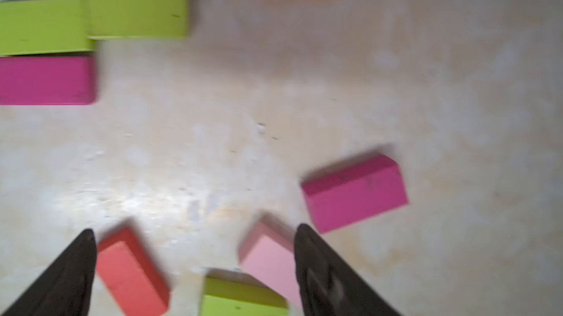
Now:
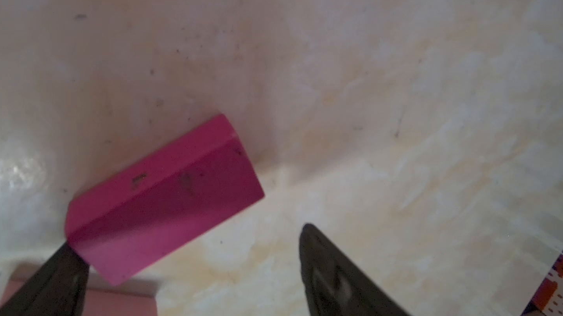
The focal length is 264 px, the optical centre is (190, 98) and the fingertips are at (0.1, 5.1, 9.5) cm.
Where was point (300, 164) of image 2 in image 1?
[428, 197]
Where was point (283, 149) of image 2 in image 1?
[417, 183]
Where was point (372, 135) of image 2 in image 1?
[477, 190]
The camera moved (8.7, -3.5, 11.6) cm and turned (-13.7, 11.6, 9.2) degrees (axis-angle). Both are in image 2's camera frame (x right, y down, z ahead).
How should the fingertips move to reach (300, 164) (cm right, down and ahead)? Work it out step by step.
In image 1: (428, 197)
Lens distortion: small, but non-square pixels can throw off triangulation
Depth: about 11.3 cm
Right of the camera: about 4.7 cm
Down from the camera: about 2.6 cm
Offset = (right, down, depth) - fingertips = (4.7, 2.6, 11.3) - (0.1, 5.1, 9.5) = (4.6, -2.5, 1.8) cm
Between the fingers? no
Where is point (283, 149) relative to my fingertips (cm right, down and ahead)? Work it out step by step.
In image 1: (417, 183)
Lens distortion: small
With the camera's turn undone = (417, 183) rotated by (13.7, -11.6, -9.2) degrees = (336, 83)
Parallax in y = 83 - 149 = -66 px
Pixels from centre = 83 - 98 = -15 px
Depth = (focal length * move down - pixels from centre * move ahead) / parallax = (264 * (-3.5) - (-15) * 11.6) / (-66) = (-924 - (-174)) / (-66) = -750 / (-66) = 11.4 cm
Right of the camera: about 4.0 cm
Down from the camera: about 2.0 cm
Offset = (right, down, depth) - fingertips = (4.0, 2.0, 11.4) - (0.1, 5.1, 9.5) = (3.9, -3.1, 1.9) cm
Between the fingers? no
